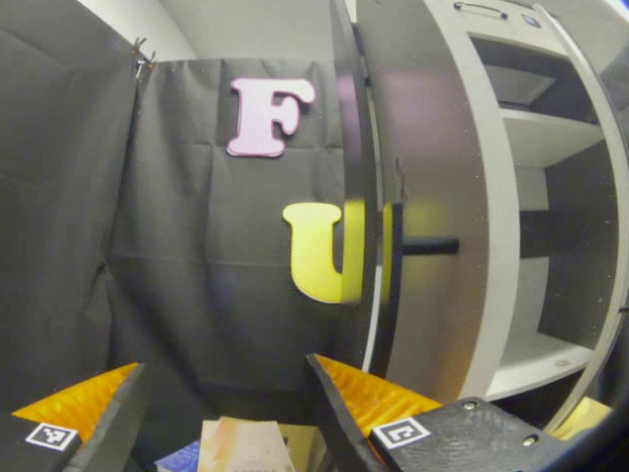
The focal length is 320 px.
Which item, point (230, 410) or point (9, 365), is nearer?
point (9, 365)

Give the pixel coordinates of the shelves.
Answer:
(538, 354)

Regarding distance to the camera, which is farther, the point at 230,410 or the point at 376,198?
the point at 230,410

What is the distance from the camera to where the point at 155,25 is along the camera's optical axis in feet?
5.452

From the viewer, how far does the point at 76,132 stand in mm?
648

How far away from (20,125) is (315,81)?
93.1cm

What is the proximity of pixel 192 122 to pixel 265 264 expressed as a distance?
57.3 centimetres

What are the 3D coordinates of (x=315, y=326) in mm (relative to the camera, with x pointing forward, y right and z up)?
(833, 15, -275)

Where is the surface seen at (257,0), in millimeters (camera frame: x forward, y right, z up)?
(1783, -266, 2044)

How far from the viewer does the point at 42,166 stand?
543 millimetres

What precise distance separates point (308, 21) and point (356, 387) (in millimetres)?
2775

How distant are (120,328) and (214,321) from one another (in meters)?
0.299

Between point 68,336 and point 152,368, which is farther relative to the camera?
point 152,368

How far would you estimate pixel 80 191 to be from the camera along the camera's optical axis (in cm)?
67.9

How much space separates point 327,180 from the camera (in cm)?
89.9

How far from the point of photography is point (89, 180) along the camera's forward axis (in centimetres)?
71.2

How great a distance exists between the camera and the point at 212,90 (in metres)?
0.941

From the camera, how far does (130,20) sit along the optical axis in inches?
53.50
